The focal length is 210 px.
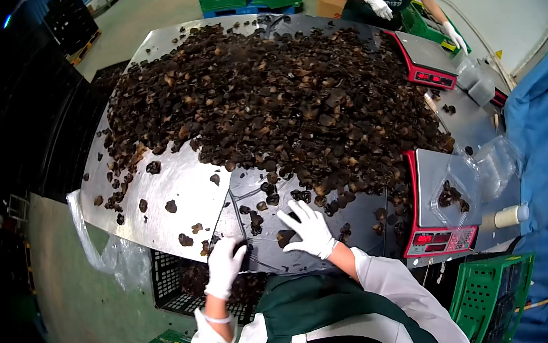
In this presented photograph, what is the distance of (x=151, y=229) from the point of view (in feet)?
1.840

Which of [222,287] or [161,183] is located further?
[161,183]

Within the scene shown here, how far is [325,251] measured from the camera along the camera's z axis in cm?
44.7

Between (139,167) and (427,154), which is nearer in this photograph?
(427,154)

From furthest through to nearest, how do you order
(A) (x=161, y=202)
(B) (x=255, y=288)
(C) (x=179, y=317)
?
(C) (x=179, y=317)
(B) (x=255, y=288)
(A) (x=161, y=202)

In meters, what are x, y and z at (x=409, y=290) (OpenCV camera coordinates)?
(0.260, 0.238, 0.287)

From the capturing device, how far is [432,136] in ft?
1.846

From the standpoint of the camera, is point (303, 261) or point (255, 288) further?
point (255, 288)

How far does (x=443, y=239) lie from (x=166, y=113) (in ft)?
3.253

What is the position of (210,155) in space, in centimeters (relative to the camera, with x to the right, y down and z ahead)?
(-18.4, -4.5, 57.8)

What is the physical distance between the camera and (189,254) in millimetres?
530

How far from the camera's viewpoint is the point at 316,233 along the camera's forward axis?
472mm

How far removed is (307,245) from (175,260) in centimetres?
82.7

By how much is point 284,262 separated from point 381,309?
0.330 meters

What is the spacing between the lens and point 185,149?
631mm

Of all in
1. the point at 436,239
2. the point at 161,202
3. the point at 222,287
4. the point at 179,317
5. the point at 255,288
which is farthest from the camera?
the point at 179,317

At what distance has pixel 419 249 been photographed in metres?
0.447

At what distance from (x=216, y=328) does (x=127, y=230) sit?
46.4 cm

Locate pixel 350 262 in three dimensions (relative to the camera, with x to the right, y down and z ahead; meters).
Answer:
(0.169, 0.207, 0.408)

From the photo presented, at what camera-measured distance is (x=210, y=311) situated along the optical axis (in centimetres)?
35.2

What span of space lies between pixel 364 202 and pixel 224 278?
42.1 cm

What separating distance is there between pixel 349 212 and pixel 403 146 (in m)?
0.274

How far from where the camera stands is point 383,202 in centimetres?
53.7
